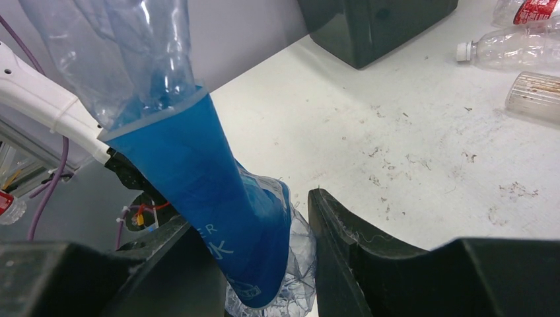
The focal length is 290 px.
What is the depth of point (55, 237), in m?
0.598
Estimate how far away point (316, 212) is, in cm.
13.0
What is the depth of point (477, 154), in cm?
39.8
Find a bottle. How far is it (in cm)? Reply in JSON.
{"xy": [522, 46], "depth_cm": 45.1}
